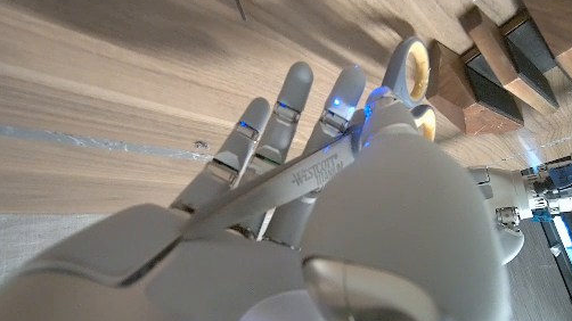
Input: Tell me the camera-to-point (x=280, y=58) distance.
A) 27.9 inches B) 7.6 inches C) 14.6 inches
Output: B)
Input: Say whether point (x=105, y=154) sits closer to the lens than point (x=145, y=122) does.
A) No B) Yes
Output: A)
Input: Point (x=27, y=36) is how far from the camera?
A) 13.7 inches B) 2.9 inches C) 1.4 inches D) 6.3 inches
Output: D)
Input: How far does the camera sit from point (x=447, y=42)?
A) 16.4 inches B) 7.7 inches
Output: B)
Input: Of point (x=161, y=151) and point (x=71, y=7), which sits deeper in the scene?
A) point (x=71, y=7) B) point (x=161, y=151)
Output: B)
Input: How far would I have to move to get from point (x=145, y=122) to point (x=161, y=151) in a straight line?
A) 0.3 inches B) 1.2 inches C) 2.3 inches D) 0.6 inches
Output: C)
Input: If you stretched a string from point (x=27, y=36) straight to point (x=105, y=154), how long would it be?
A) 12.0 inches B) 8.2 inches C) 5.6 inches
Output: C)
